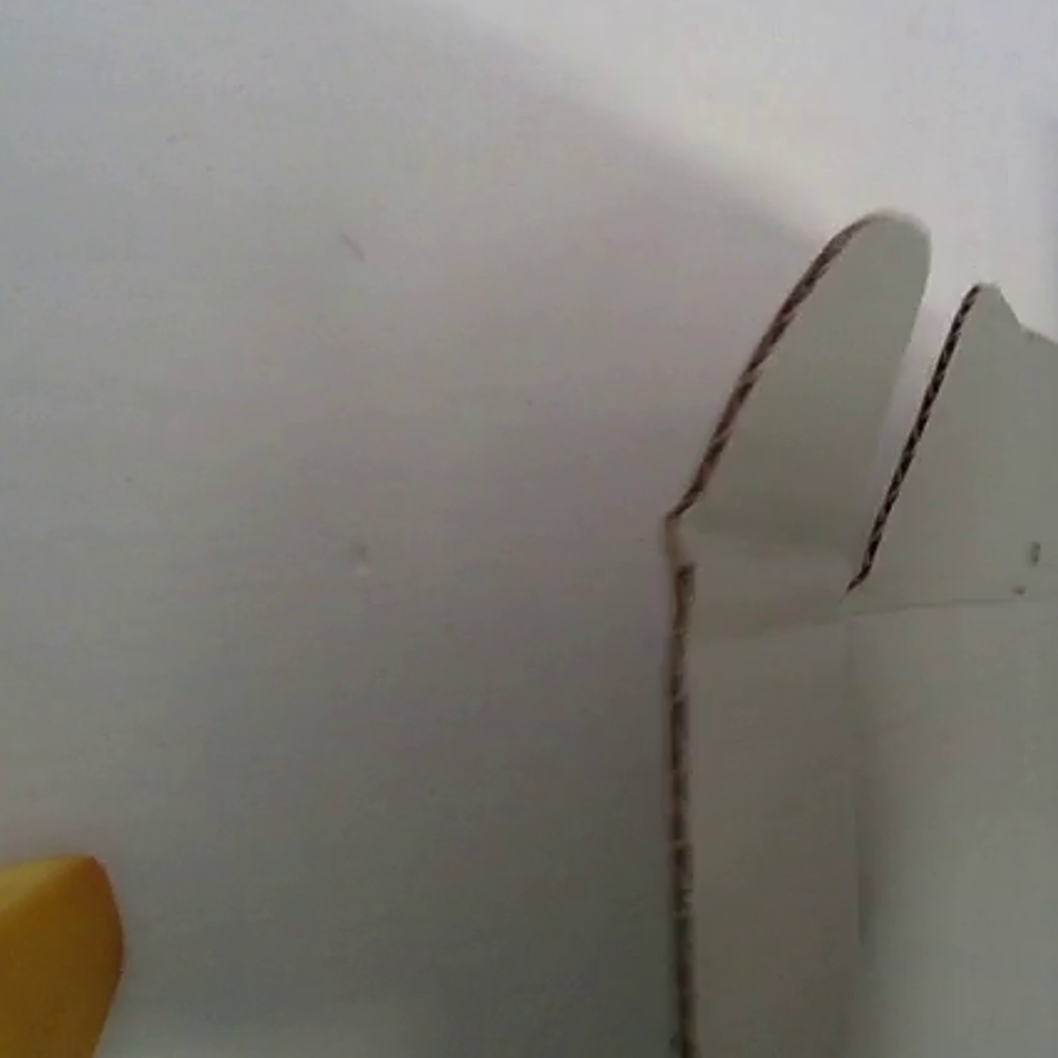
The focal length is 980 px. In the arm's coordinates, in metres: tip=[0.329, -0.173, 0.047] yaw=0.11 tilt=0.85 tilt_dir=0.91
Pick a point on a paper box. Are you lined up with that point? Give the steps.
Paper box: pixel (942, 691)
Spot straight below the gripper: (457, 852)
Error right in the picture: about 0.095 m
Error up in the picture: about 0.017 m
Picture right, in the arm's axes = (cos(yaw), sin(yaw)) = (cos(0.11), sin(0.11)) = (0.994, 0.110)
Picture up, in the arm's axes = (-sin(yaw), cos(yaw)) = (-0.110, 0.994)
Move = error right * picture right + error up * picture up = 0.095 * (0.994, 0.110) + 0.017 * (-0.110, 0.994) = (0.093, 0.027) m
Goal = tip + move = (0.329, -0.173) + (0.093, 0.027) = (0.422, -0.146) m
Length of the move = sqrt(0.093^2 + 0.027^2) = 0.097 m
Lined up (within 0.02 m)? 0.097 >= 0.02, so no
